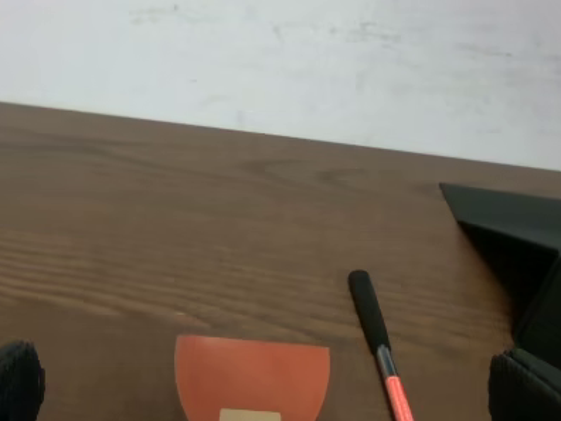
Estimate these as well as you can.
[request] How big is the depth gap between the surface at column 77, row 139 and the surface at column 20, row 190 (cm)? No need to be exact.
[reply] 10
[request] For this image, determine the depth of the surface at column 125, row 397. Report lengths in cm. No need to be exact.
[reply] 27
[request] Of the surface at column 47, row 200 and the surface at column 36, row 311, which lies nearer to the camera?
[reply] surface at column 36, row 311
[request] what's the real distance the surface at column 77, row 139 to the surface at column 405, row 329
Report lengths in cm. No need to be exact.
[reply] 43
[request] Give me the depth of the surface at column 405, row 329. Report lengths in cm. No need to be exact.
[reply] 34
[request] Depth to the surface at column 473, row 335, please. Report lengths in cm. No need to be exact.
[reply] 35
